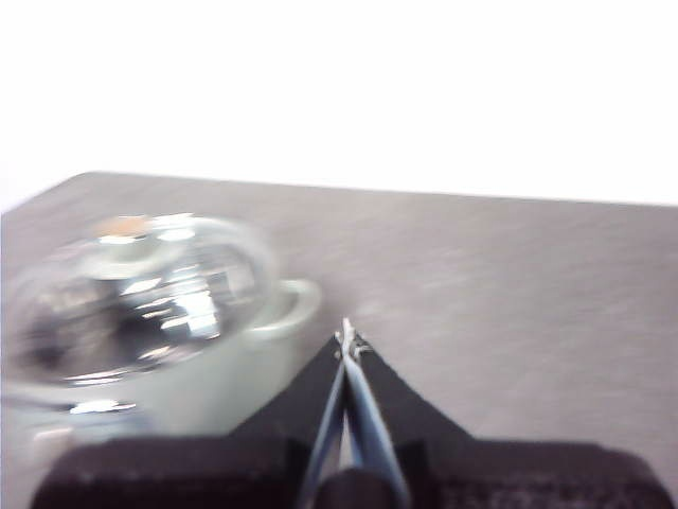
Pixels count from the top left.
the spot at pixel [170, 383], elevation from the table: 12 cm.
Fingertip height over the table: 28 cm.
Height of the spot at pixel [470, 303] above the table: 0 cm.
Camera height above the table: 37 cm.
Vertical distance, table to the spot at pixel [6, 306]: 13 cm.
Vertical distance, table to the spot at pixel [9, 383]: 13 cm.
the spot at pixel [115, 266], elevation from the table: 16 cm.
